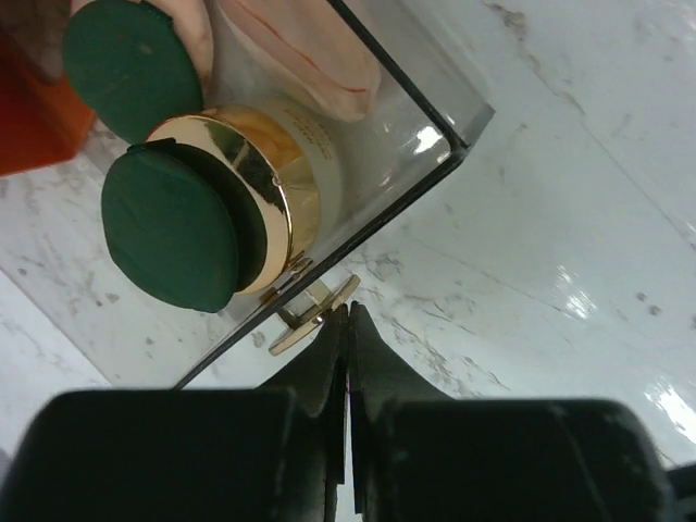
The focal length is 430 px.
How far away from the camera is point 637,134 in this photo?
0.120 m

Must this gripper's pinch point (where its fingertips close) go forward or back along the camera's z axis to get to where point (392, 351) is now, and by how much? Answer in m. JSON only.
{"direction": "back", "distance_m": 0.044}

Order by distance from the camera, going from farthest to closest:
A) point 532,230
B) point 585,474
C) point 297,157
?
point 532,230, point 297,157, point 585,474

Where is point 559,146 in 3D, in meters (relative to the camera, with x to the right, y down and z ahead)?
(0.062, -0.036, 0.129)

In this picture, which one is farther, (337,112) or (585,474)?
(337,112)

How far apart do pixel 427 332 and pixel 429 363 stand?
1.6cm

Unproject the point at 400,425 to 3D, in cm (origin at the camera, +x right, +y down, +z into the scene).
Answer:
(0.4, 1.3, 3.3)

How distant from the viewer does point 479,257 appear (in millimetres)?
154

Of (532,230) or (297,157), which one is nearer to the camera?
(297,157)

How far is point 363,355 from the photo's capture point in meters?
0.101

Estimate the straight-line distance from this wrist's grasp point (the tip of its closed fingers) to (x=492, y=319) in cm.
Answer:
5.5

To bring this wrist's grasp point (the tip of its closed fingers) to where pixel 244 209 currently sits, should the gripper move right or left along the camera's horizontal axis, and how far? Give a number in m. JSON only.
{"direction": "left", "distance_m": 0.028}

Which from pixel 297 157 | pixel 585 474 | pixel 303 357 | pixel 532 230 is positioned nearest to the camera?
pixel 585 474

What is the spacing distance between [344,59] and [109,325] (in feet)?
0.773

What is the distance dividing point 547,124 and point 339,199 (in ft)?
0.222

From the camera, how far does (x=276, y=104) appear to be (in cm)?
13.1

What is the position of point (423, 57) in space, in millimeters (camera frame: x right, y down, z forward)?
(22, -65, 133)

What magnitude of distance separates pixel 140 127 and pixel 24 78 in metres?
0.096

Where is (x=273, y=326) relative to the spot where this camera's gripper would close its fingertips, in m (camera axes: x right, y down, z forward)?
(-0.038, 0.013, 0.061)

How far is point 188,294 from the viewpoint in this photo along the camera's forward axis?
0.128 m

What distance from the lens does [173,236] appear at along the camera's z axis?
0.394 ft

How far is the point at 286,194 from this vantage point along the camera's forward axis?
11.4 cm

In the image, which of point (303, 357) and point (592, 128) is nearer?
point (303, 357)

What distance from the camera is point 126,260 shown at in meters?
0.133

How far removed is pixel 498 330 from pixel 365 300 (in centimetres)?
5.4

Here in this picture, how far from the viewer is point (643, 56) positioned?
0.113m

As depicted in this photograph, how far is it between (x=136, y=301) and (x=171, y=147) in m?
0.162
